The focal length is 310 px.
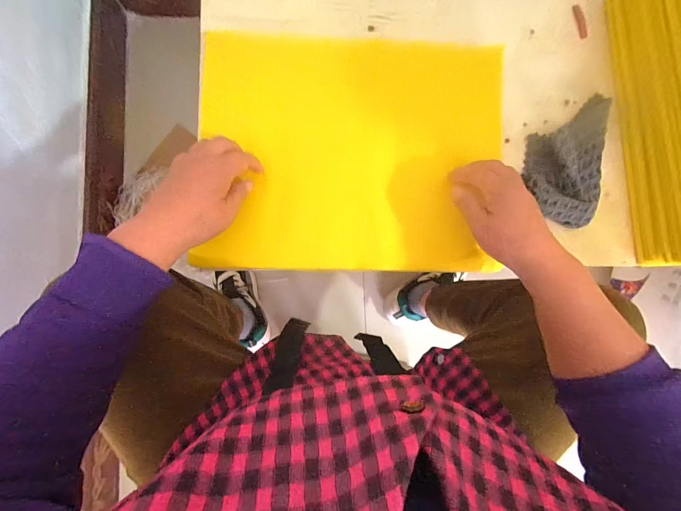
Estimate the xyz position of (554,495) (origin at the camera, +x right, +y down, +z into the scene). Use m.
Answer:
(0.122, 0.136, 0.180)

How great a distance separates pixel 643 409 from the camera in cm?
24.5

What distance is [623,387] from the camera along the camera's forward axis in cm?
25.7

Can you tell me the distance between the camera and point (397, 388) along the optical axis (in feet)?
0.710

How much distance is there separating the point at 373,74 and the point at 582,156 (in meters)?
0.284

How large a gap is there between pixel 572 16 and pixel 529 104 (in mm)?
148

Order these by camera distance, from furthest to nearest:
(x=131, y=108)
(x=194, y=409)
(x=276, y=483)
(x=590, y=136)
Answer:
(x=131, y=108) → (x=590, y=136) → (x=194, y=409) → (x=276, y=483)

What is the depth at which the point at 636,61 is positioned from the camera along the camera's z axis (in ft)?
1.286

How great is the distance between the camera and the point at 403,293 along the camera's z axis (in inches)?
28.16

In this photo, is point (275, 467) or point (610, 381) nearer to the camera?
point (275, 467)

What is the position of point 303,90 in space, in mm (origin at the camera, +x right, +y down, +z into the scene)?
(-46, -200, 373)

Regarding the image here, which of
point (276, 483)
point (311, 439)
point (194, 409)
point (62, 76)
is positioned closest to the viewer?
point (276, 483)

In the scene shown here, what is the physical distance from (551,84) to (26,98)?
32.89 inches

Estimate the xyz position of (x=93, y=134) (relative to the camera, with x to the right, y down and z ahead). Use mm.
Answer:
(-550, -268, 679)

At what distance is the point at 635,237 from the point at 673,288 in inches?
16.04

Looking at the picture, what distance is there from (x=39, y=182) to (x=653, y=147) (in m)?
0.906

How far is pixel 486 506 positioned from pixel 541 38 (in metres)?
0.534

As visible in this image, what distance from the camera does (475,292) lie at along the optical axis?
0.508 metres

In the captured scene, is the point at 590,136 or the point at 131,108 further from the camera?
the point at 131,108

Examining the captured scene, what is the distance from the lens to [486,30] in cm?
41.3

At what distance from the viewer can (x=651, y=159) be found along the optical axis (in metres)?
0.385

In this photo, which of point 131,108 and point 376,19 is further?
point 131,108

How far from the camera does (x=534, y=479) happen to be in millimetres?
185
